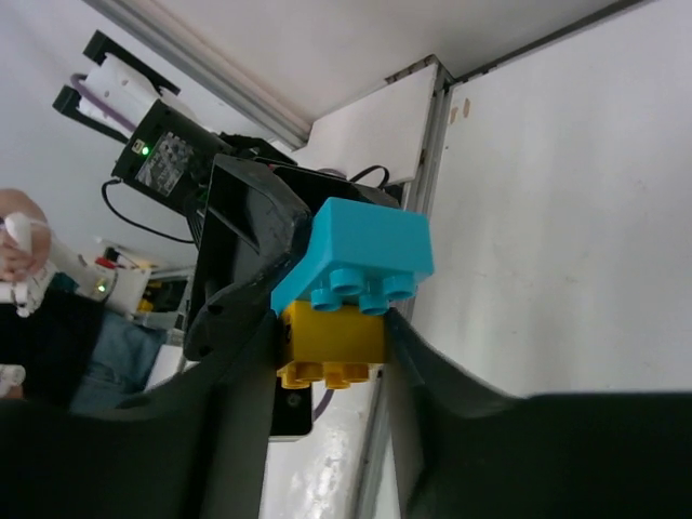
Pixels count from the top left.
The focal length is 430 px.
What is the depth value of the surface at (647, 356)? Give it in cm. Return JSON.
Answer: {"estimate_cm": 29.7}
closer one? the surface at (617, 355) / the surface at (587, 122)
Return JSON.
Answer: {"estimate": "surface at (617, 355)"}
Please estimate how far the surface at (635, 41) lies from the surface at (617, 355). Give it in cm. Return JSON.
Answer: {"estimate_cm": 30.0}
What's the range from the camera to the surface at (635, 41)? Give it in cm. Return JSON.
Answer: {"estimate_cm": 40.0}
